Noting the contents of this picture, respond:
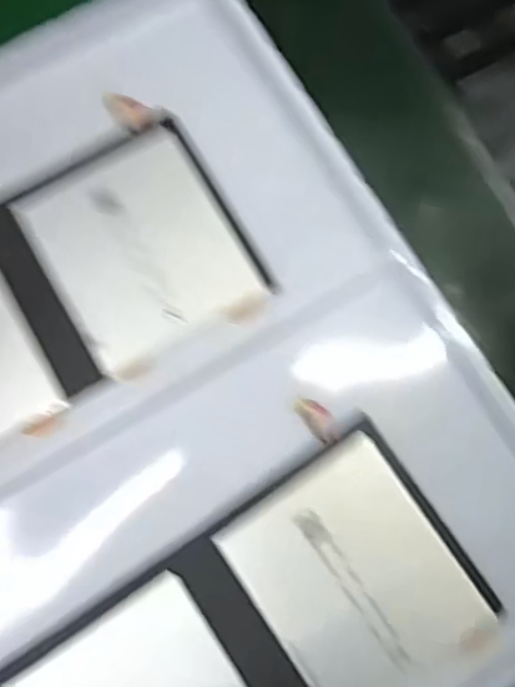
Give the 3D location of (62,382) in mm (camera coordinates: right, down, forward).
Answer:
(-79, 16, 290)

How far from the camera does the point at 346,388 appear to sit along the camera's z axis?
29.3 centimetres

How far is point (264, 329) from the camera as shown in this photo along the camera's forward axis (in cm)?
29.8

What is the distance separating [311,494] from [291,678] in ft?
0.226

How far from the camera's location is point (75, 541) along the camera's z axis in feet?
0.911

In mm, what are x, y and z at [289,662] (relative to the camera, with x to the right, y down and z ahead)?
(12, 120, 269)

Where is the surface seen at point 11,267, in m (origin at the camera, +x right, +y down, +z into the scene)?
(-0.102, -0.031, 0.297)

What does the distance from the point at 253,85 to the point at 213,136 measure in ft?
0.096

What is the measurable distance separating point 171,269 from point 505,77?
19.1 centimetres

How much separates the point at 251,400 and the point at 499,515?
0.107 meters

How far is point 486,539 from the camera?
28.5 cm

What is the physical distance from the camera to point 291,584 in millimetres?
276

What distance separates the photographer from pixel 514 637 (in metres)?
0.277

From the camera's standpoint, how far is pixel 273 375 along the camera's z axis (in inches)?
11.57

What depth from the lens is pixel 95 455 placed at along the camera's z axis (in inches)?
11.26

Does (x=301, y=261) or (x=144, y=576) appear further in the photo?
(x=301, y=261)

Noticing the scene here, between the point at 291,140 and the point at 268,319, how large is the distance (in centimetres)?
8.0

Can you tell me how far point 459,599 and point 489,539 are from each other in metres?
0.026

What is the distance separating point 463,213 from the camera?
34.8cm
